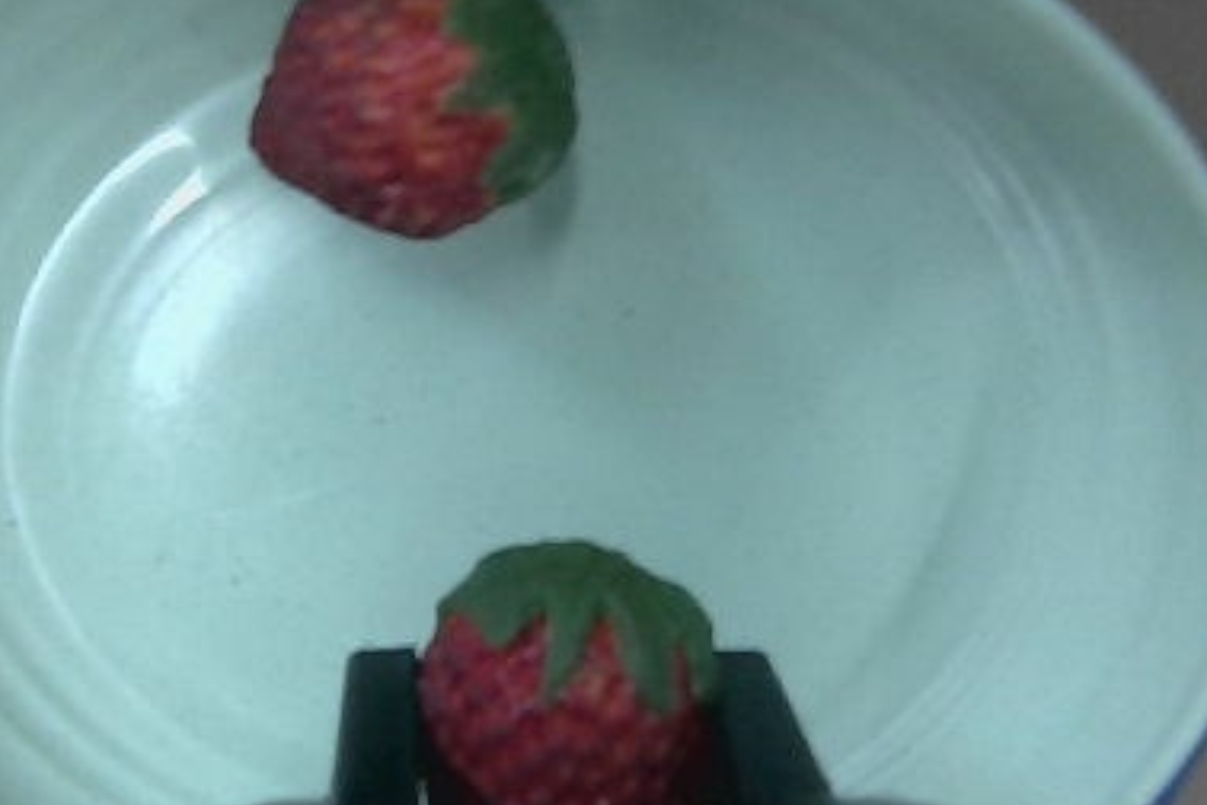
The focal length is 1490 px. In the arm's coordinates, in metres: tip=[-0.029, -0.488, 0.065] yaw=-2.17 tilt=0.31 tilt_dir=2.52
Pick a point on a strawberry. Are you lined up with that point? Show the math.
Strawberry: at (569, 662)
Where the gripper would land: (564, 734)
Gap right in the picture ≈ -0.001 m
Gap up in the picture ≈ 0.027 m
Picture right, in the arm's axes = (cos(yaw), sin(yaw)) = (cos(-2.17), sin(-2.17)) = (-0.564, -0.826)
Picture up, in the arm's axes = (-sin(yaw), cos(yaw)) = (0.826, -0.564)
Move = gap right · picture right + gap up · picture up = -0.001 · (-0.564, -0.826) + 0.027 · (0.826, -0.564) = (0.023, -0.014) m
New position = tip + move = (-0.029, -0.488) + (0.023, -0.014) = (-0.006, -0.502) m
Distance to move = √(0.023² + (-0.014)²) = 0.027 m
Lined up (within 0.02 m)? 0.027 ≥ 0.02, so no
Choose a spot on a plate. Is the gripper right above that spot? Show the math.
Plate: at (873, 330)
Where the gripper would land: (564, 734)
Gap right in the picture ≈ 0.042 m
Gap up in the picture ≈ 0.020 m
Picture right, in the arm's axes = (cos(yaw), sin(yaw)) = (cos(-2.17), sin(-2.17)) = (-0.564, -0.826)
Picture up, in the arm's axes = (-sin(yaw), cos(yaw)) = (0.826, -0.564)
Move = gap right · picture right + gap up · picture up = 0.042 · (-0.564, -0.826) + 0.020 · (0.826, -0.564) = (-0.007, -0.046) m
New position = tip + move = (-0.029, -0.488) + (-0.007, -0.046) = (-0.036, -0.534) m
Distance to move = √((-0.007)² + (-0.046)²) = 0.047 m
Lined up (within 0.02 m)? 0.047 ≥ 0.02, so no
